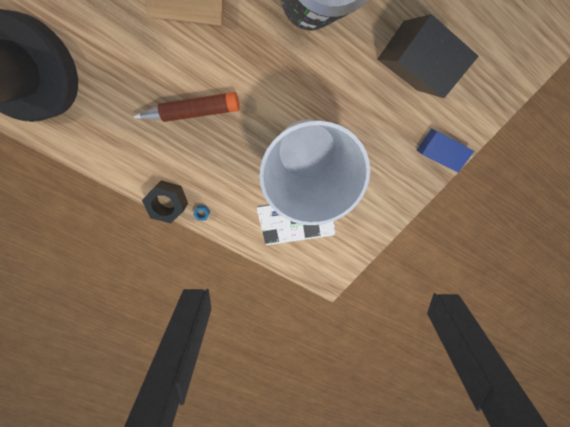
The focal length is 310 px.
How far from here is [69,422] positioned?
5.450 feet

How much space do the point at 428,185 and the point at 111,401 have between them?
74.58 inches

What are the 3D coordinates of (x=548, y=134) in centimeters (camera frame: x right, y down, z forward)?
(83.3, -25.0, 98.4)

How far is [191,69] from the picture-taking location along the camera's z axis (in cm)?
28.9

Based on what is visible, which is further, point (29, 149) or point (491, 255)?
point (491, 255)

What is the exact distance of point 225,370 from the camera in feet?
4.874

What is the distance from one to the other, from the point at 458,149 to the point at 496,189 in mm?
935

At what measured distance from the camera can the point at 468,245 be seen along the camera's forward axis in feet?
3.860

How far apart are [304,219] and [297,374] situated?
4.766ft

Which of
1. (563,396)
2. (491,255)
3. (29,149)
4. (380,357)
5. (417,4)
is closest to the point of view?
(417,4)

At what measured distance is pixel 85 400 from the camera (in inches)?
61.97

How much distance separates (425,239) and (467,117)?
0.931 m

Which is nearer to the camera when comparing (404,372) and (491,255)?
(491,255)

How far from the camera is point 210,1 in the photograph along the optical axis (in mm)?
255

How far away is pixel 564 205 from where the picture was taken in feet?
3.623

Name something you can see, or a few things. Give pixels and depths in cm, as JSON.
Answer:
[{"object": "marker", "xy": [192, 108], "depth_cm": 28.9}, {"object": "block", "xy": [427, 55], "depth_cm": 23.7}, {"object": "nut", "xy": [199, 214], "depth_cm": 35.7}, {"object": "card", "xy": [287, 229], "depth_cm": 37.0}, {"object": "cup", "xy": [314, 173], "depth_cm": 33.5}]

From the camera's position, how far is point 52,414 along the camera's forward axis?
1621 mm

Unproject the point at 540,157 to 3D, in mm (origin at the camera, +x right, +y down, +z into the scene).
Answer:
(836, -185, 1018)
